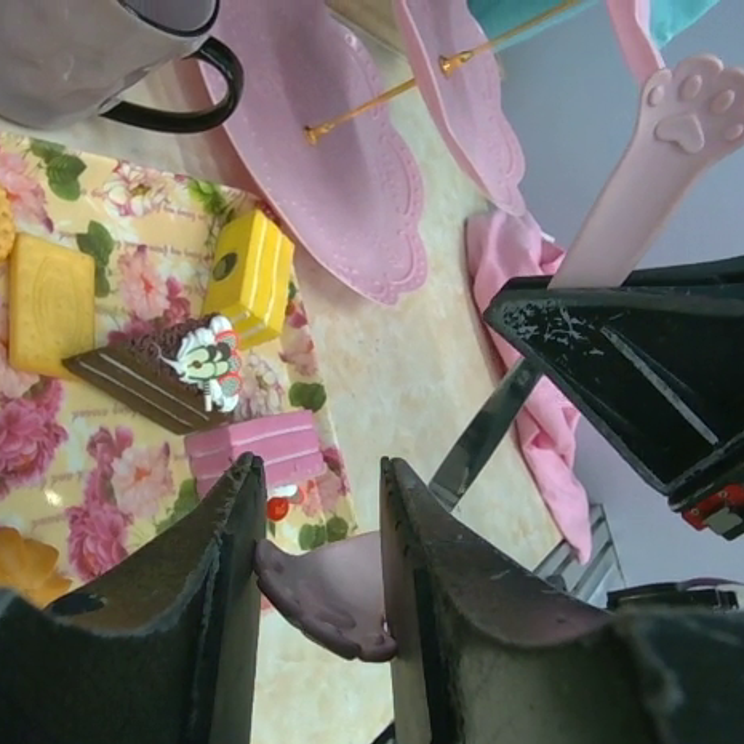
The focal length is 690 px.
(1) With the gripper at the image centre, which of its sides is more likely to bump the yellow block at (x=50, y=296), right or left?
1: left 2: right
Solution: 1
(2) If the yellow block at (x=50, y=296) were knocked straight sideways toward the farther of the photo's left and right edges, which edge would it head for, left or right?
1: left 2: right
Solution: 2
